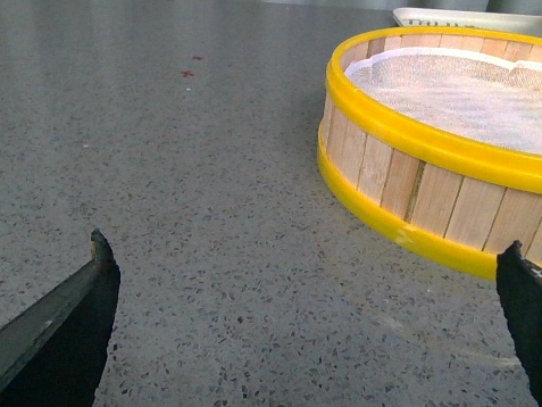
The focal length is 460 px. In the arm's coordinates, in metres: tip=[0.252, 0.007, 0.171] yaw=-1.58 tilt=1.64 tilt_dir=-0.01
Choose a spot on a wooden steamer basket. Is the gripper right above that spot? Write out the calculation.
Wooden steamer basket: at (453, 197)
Spot straight below the gripper: below the picture
Offset right in the picture: about 0.080 m
Offset up in the picture: about 0.100 m
Picture right, in the arm's axes = (cos(yaw), sin(yaw)) = (cos(-1.58), sin(-1.58)) = (-0.009, -1.000)
Picture up, in the arm's axes = (-sin(yaw), cos(yaw)) = (1.000, -0.009)
Move = offset right * picture right + offset up * picture up = 0.080 * (-0.009, -1.000) + 0.100 * (1.000, -0.009) = (0.099, -0.081) m
Goal = tip + move = (0.252, 0.007) + (0.099, -0.081) = (0.351, -0.074) m
Length of the move = sqrt(0.099^2 + (-0.081)^2) = 0.128 m
Lined up (within 0.02 m)? 0.128 >= 0.02, so no
